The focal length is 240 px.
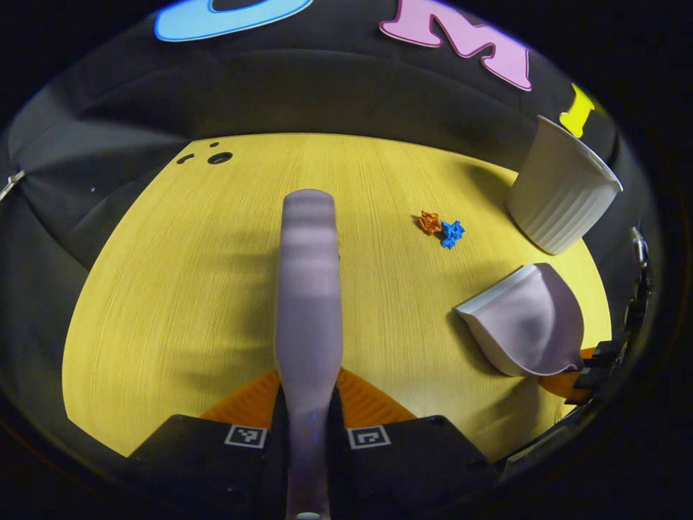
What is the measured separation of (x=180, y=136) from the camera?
1.328ft

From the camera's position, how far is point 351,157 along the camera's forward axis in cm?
43.5

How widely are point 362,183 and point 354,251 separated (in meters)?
0.167

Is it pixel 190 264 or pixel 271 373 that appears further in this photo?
pixel 190 264

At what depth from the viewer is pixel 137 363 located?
14.8cm

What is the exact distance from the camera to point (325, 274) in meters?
0.122

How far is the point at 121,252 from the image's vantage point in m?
0.228

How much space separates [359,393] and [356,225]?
0.247 m

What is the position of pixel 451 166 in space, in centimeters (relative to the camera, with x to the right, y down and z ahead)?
(26.3, -25.2, 47.9)

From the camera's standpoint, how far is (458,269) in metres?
0.291

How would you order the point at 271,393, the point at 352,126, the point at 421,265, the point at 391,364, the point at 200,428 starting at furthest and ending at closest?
the point at 352,126, the point at 421,265, the point at 391,364, the point at 271,393, the point at 200,428

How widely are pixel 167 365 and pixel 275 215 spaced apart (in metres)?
0.257

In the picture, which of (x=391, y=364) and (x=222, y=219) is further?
(x=222, y=219)

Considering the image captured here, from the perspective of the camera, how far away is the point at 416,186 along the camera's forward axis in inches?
15.65

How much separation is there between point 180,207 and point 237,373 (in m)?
0.304

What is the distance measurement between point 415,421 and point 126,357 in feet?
0.944

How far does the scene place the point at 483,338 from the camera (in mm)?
209

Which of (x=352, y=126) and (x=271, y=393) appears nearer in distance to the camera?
(x=271, y=393)

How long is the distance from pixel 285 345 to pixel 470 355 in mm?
221

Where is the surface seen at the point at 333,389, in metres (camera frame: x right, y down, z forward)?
(-0.004, 0.079, 0.107)

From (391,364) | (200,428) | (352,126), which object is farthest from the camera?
(352,126)

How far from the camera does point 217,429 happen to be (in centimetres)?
5.5

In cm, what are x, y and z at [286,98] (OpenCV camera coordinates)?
(-10.5, -38.4, 35.9)
